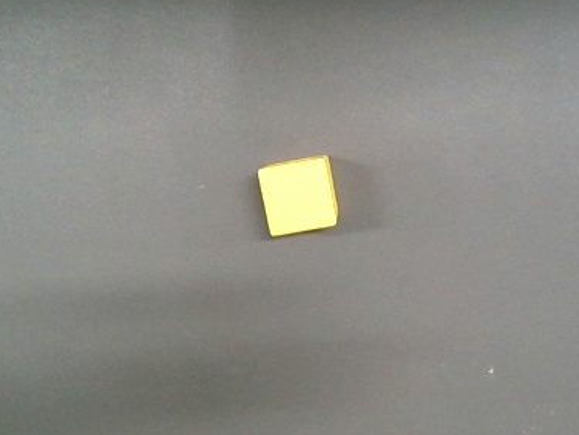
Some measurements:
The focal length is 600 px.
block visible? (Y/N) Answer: Y
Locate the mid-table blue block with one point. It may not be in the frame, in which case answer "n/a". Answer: n/a
